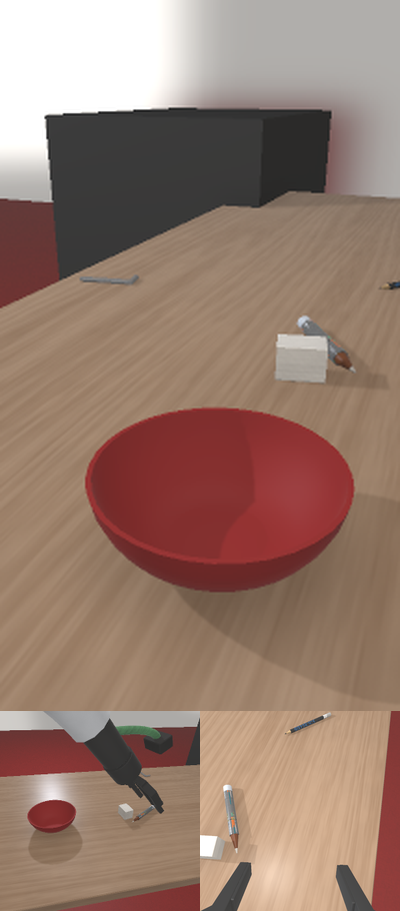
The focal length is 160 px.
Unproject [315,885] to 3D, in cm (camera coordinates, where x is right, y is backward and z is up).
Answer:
(2.4, -25.2, -11.5)

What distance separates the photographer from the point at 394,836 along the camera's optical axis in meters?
1.08

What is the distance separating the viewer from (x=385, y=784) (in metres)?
1.24

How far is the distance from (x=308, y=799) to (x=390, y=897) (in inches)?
36.94

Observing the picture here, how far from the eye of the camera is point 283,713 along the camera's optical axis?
1.347 ft

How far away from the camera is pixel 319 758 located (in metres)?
0.35

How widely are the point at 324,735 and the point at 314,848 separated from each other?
0.869ft

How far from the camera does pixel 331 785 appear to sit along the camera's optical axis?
12.93 inches

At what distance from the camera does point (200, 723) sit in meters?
0.39

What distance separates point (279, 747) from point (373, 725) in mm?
238

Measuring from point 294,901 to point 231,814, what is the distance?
17.4 cm

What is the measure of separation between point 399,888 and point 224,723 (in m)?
1.15

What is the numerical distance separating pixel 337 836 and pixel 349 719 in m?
0.30

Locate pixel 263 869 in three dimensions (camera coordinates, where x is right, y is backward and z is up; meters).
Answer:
(-0.058, -0.259, -0.093)

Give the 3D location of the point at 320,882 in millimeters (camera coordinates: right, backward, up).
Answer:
(31, -254, -110)

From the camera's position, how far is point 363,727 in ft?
1.31

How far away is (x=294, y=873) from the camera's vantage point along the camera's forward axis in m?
0.26

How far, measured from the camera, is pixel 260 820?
0.29 m
